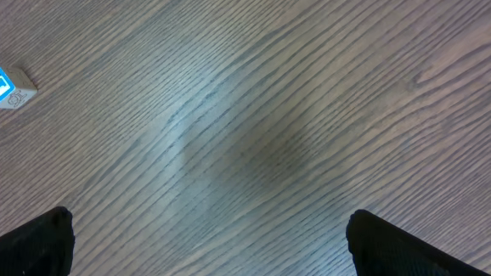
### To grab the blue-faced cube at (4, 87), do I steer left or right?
left

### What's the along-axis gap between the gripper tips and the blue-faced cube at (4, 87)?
about 0.166 m

